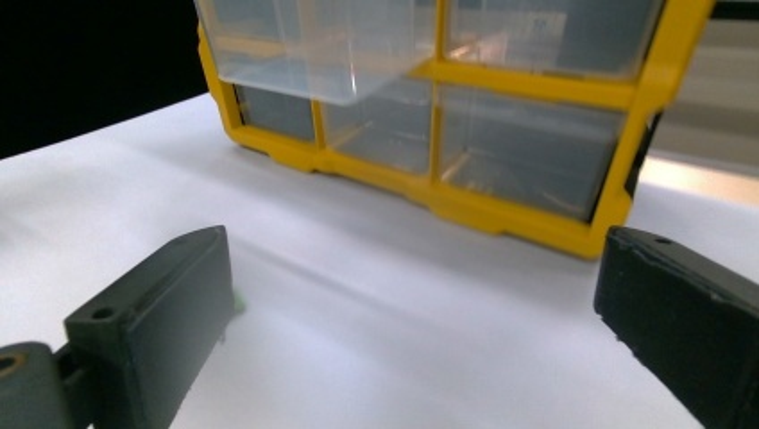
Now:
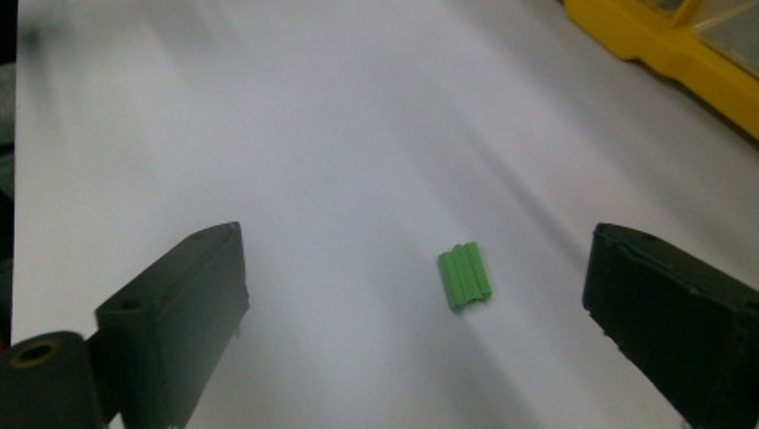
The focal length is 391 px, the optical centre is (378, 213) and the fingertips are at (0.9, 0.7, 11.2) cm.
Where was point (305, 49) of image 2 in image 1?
[87, 222]
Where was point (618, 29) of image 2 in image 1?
[298, 158]
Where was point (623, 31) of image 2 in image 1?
[300, 158]
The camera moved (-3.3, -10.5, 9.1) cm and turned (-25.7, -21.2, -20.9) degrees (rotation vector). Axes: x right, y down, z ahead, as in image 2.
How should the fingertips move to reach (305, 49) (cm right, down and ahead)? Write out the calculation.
Match in image 1: (87, 222)
Lens distortion: small
Without the rotation = (87, 222) rotated by (25.7, 21.2, 20.9) degrees = (291, -27)
Parallax in y = -27 - 49 = -76 px
Pixels from centre = -27 - 213 = -240 px
Depth = (focal length * move down - pixels from centre * move ahead) / parallax = (391 * (-10.5) - (-240) * 9.1) / (-76) = (-4105.5 - (-2184)) / (-76) = -1921.5 / (-76) = 25.3 cm
Right of the camera: about -4.8 cm
Down from the camera: about -10.8 cm
Offset = (right, down, depth) - fingertips = (-4.8, -10.8, 25.3) - (0.9, 0.7, 11.2) = (-5.7, -11.5, 14.1) cm
Would the fingertips close on that exact spot? no
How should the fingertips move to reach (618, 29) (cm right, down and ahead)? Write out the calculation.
Match in image 1: (298, 158)
Lens distortion: small
Without the rotation = (298, 158) rotated by (25.7, 21.2, 20.9) degrees = (510, -49)
Parallax in x = 510 - 618 = -108 px
Pixels from centre = 510 - 378 = 132 px
Depth = (focal length * move right - pixels from centre * move ahead) / parallax = (391 * (-3.3) - 132 * 9.1) / (-108) = (-1290.3 - 1201.2) / (-108) = -2491.5 / (-108) = 23.1 cm
Right of the camera: about 14.4 cm
Down from the camera: about -11.0 cm
Offset = (right, down, depth) - fingertips = (14.4, -11.0, 23.1) - (0.9, 0.7, 11.2) = (13.5, -11.7, 11.9) cm
Would the fingertips close on that exact spot? no
